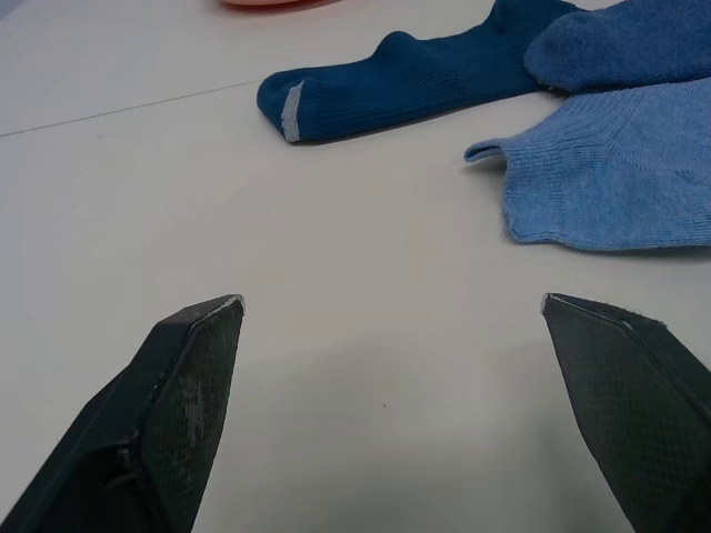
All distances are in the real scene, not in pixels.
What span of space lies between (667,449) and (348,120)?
177 mm

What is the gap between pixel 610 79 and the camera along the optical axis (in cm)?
19.9

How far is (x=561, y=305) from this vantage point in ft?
0.299

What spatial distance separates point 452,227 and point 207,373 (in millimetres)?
110

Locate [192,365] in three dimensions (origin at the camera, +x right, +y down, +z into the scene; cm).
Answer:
(-2.6, 1.6, 7.1)

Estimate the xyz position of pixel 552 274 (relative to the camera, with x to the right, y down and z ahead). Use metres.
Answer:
(0.063, 0.003, 0.141)

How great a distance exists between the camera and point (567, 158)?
15.1cm

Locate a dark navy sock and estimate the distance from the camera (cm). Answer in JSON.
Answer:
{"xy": [411, 78], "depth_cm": 21.8}

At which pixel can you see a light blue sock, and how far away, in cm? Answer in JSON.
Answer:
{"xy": [622, 178], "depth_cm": 15.1}

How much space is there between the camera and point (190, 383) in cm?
7.0

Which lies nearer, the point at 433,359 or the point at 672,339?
the point at 672,339

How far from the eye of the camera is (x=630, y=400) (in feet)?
0.229

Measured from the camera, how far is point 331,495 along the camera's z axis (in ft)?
0.321

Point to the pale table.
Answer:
(167, 200)

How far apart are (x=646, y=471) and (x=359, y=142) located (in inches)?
6.69

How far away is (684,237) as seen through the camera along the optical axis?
0.131 metres

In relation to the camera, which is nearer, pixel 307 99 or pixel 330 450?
pixel 330 450

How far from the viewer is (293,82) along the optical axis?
0.723 feet

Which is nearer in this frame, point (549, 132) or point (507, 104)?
point (549, 132)

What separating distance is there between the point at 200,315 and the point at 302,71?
0.640ft
